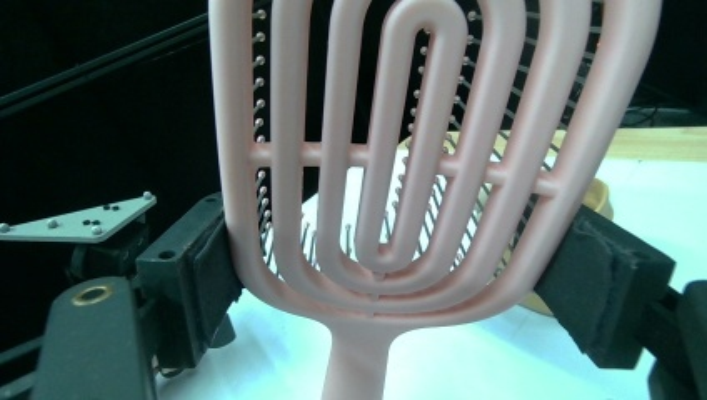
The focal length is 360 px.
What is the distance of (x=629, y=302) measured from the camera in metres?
0.067

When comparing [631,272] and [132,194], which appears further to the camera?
[132,194]

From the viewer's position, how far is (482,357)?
237mm

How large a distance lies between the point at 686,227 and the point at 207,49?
1.031 metres

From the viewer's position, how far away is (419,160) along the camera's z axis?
70 mm

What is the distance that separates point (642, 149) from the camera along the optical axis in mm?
355

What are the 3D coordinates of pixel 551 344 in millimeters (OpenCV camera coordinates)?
(124, 91, 226)

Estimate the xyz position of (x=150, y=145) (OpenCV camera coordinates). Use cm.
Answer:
(-50.9, -13.6, 91.0)

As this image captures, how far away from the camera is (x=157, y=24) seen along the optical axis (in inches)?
34.43

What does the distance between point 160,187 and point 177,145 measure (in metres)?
0.118

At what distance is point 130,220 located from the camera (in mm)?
277

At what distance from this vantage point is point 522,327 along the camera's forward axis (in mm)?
243

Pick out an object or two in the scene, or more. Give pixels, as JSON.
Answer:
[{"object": "pink hairbrush", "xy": [417, 167]}]

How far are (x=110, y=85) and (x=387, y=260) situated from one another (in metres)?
0.988

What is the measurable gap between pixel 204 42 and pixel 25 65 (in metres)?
0.380

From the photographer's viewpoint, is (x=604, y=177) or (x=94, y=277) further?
(x=604, y=177)

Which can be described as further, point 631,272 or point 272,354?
point 272,354

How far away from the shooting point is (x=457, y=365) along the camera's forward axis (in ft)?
0.788
